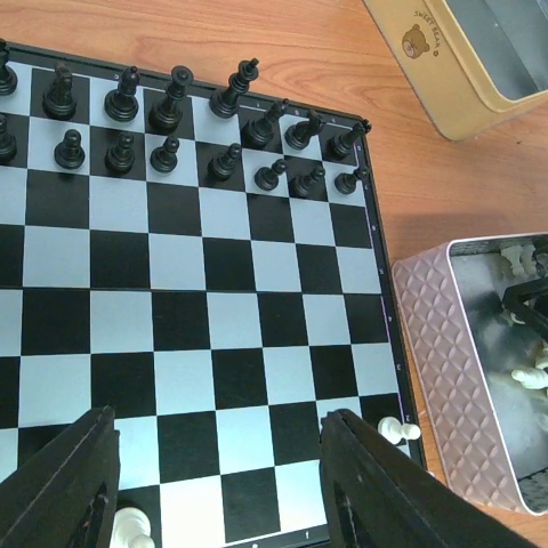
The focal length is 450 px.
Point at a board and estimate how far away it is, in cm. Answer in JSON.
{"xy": [222, 311], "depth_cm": 25.0}
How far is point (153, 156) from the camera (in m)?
0.255
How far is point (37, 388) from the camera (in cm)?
20.4
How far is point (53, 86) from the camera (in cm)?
23.5
